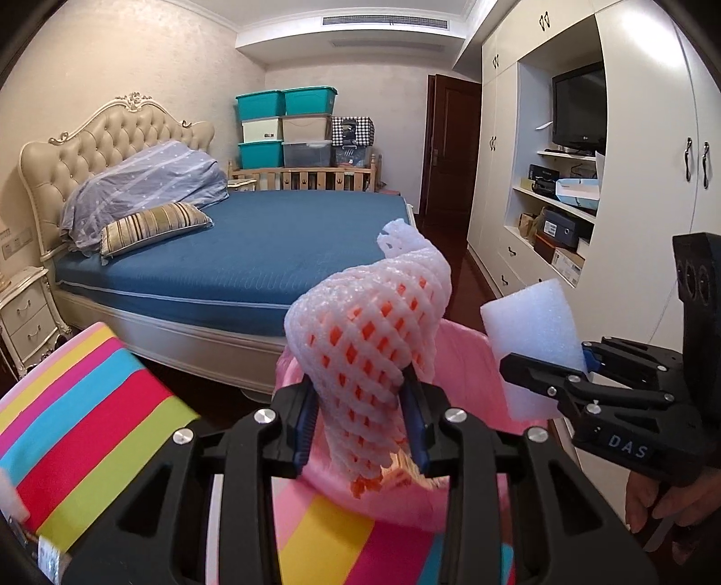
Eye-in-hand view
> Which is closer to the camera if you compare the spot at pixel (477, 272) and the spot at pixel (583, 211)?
spot at pixel (583, 211)
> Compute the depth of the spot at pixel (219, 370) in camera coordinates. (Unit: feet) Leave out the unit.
2.8
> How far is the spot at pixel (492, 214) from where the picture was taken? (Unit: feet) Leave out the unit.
6.5
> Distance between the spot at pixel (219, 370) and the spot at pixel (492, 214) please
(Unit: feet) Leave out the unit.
6.9
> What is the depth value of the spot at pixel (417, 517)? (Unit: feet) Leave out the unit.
0.4
